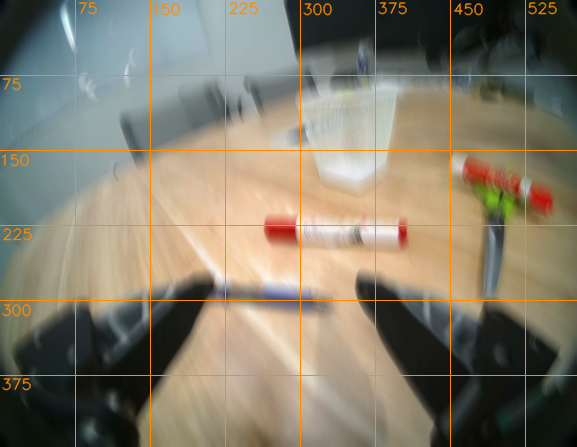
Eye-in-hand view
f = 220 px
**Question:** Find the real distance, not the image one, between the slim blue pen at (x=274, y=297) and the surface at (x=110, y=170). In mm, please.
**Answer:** 2571

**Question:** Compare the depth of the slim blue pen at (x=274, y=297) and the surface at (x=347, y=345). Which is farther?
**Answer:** slim blue pen at (x=274, y=297)

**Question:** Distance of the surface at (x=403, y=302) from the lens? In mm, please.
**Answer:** 77

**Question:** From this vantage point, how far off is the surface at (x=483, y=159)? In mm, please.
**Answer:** 270

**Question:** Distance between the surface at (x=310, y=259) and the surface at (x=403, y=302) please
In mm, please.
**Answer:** 127

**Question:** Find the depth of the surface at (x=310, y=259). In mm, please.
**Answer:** 202

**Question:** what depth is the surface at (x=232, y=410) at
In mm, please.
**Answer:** 117

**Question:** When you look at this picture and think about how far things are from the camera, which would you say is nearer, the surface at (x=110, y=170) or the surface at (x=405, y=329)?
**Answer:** surface at (x=405, y=329)

